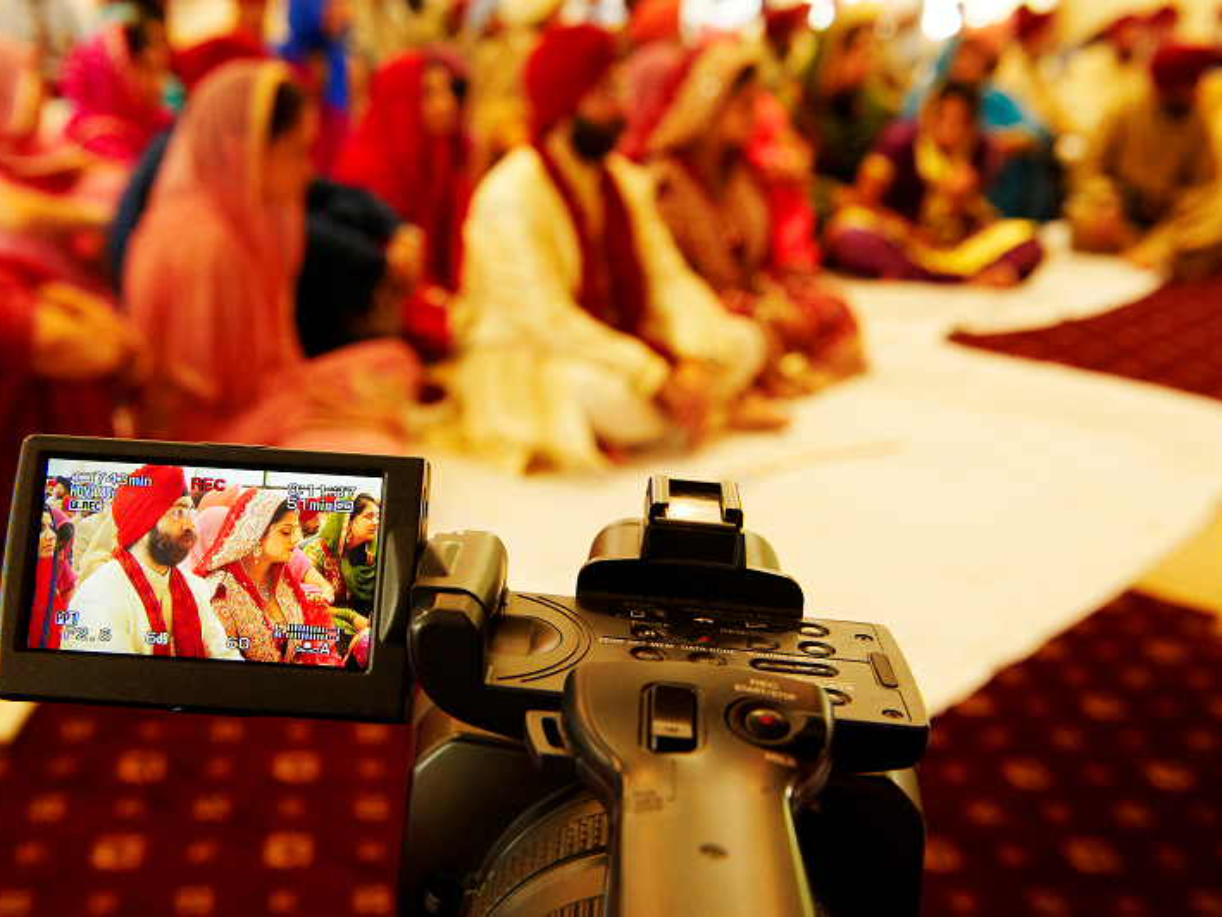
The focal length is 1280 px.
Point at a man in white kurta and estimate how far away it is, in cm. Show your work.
Location: (540, 292)
Edge pixels: (550, 30), (602, 464)
Span in pixels = sqrt((602 - 550)^2 + (464 - 30)^2) = 437 px
True span: about 95.1 cm
Depth = focal length * true span / span in pixels = 1280 * 95.1 / 437 = 278.6 cm
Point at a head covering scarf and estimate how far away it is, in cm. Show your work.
Location: (207, 243)
Edge pixels: (204, 436), (231, 64)
Span in pixels = sqrt((231 - 204)^2 + (436 - 64)^2) = 373 px
True span: about 71.2 cm
Depth = focal length * true span / span in pixels = 1280 * 71.2 / 373 = 244.3 cm
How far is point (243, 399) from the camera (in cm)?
250.3
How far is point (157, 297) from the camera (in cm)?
242.2
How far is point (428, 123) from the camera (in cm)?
331.8
